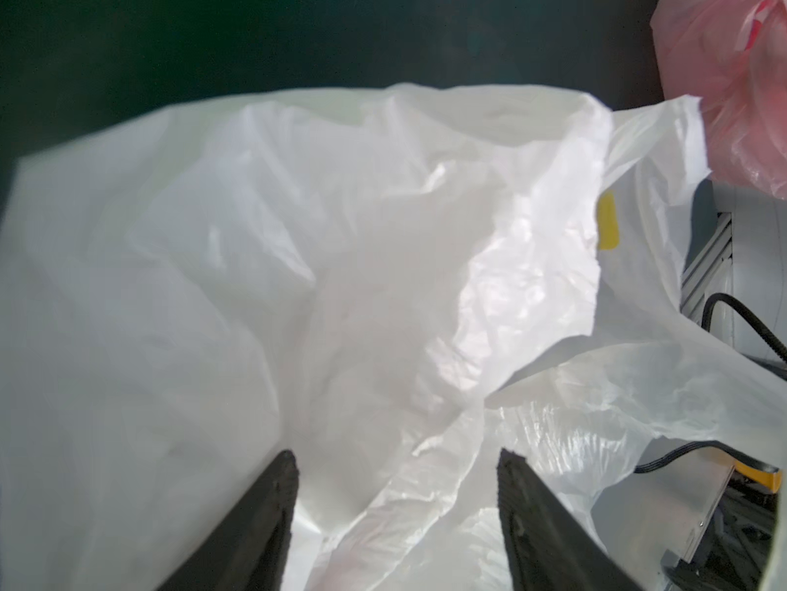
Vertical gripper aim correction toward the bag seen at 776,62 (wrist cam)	up
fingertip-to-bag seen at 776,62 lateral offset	0.264 m to the right
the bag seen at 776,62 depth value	0.230 m
